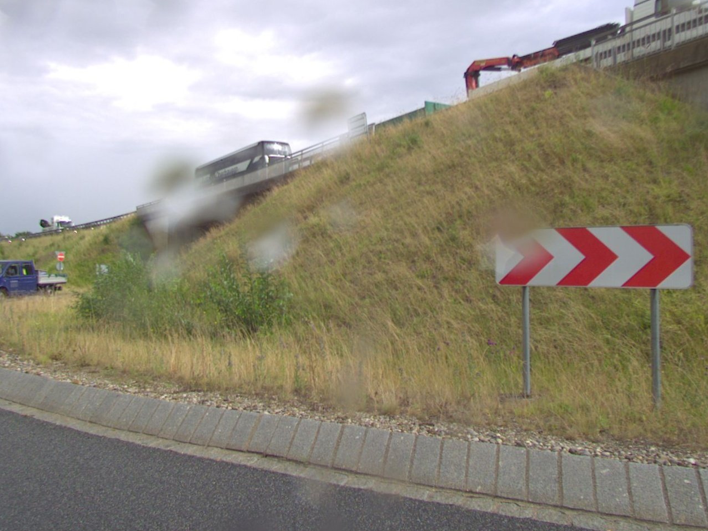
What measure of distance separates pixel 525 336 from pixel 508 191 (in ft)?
13.6

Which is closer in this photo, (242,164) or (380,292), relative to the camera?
(380,292)

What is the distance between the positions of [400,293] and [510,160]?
4.72 m

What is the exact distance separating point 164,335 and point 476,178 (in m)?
7.04

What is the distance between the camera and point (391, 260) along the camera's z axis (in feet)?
33.6

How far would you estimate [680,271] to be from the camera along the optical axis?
4.64 meters

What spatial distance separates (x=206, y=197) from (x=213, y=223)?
12.8ft

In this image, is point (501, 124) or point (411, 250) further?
point (501, 124)

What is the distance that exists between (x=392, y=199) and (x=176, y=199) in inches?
1895

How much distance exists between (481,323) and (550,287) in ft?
8.43

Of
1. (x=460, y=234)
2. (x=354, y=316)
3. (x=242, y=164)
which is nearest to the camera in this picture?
(x=354, y=316)

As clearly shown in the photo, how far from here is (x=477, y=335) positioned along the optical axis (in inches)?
286

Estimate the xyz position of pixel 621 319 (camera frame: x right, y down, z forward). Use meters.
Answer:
(3.32, 0.64, 7.24)

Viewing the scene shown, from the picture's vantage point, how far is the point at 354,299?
9.08 m

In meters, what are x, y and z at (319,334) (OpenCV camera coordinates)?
(-0.55, 1.02, 8.51)

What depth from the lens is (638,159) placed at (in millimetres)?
10586

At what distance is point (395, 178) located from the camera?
586 inches

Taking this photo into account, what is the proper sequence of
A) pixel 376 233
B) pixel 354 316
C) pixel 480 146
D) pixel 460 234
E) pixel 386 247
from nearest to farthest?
pixel 354 316 → pixel 460 234 → pixel 386 247 → pixel 376 233 → pixel 480 146

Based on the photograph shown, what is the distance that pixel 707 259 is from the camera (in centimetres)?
463

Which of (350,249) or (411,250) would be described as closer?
(411,250)

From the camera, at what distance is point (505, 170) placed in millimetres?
11598

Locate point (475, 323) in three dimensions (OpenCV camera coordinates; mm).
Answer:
(1663, 775, 7837)

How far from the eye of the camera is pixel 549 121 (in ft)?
42.1
